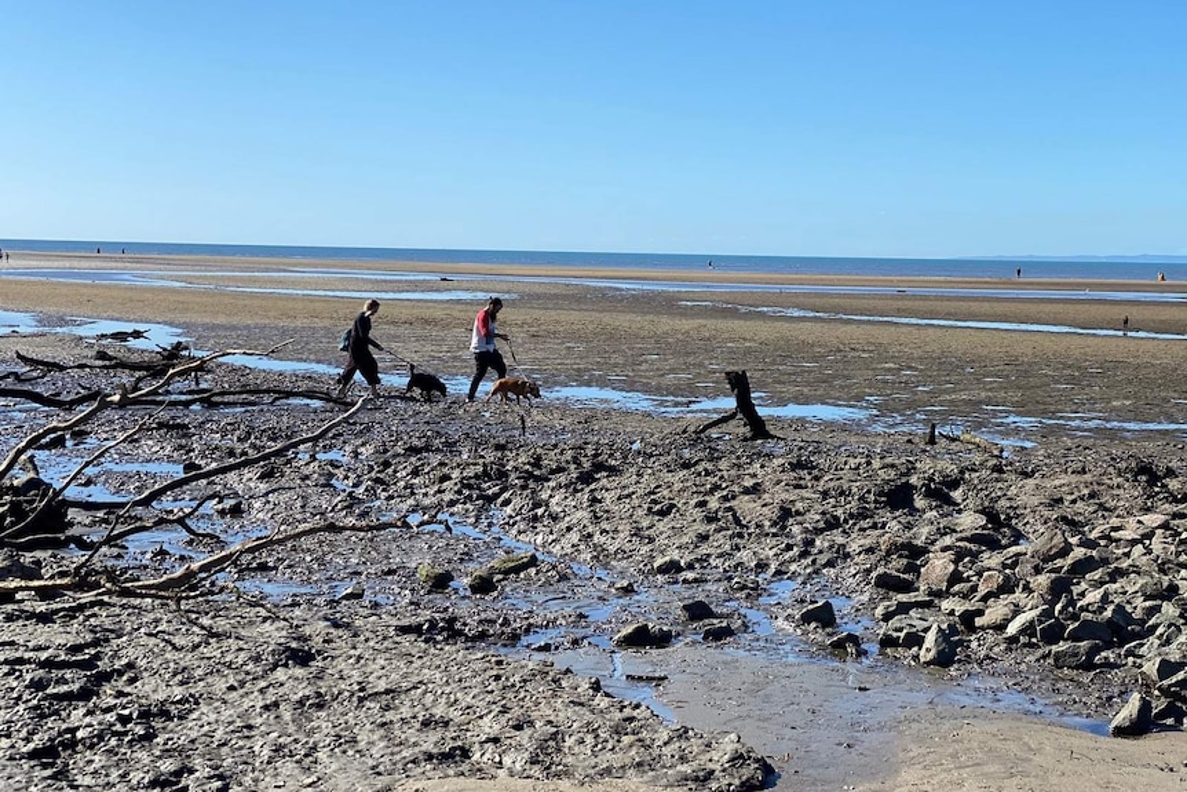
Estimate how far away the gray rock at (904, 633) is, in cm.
720.7
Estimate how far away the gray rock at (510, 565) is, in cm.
854.7
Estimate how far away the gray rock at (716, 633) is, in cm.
725.8
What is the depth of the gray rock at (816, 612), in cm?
756.2
